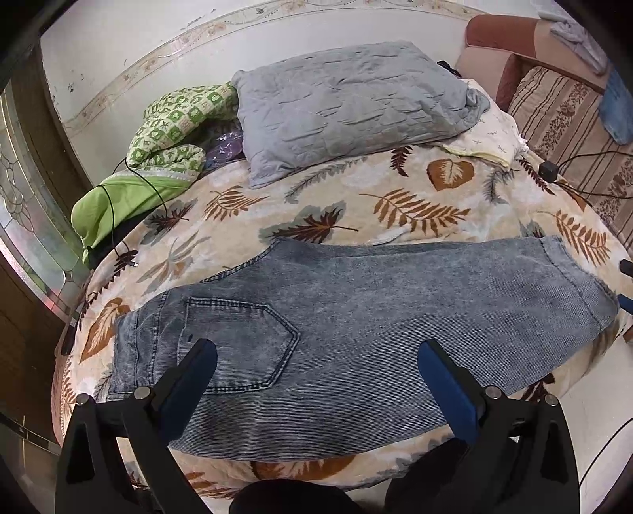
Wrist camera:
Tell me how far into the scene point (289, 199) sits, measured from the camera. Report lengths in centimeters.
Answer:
Around 45.8 centimeters.
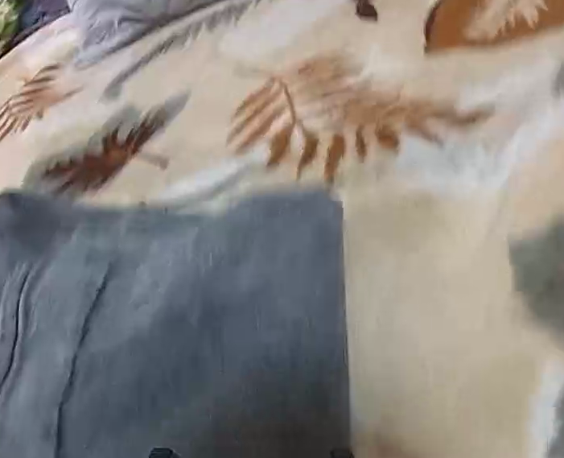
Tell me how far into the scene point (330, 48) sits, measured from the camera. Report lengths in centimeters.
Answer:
Around 35.3 centimeters.
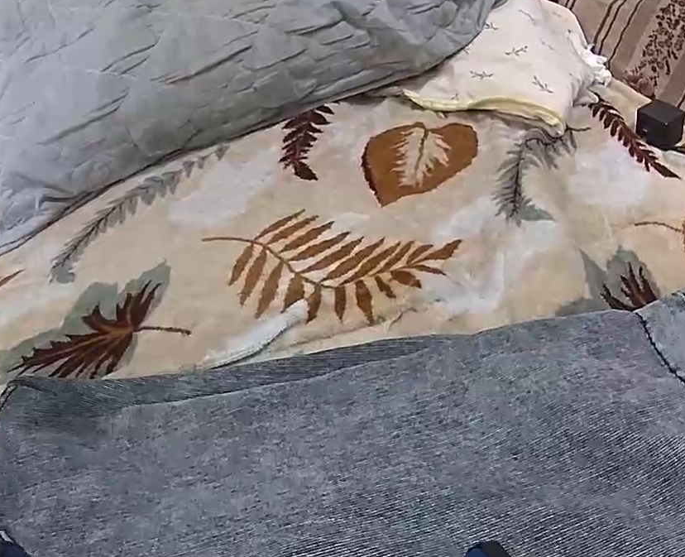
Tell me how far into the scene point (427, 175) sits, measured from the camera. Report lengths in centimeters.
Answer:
Around 44.7 centimeters.
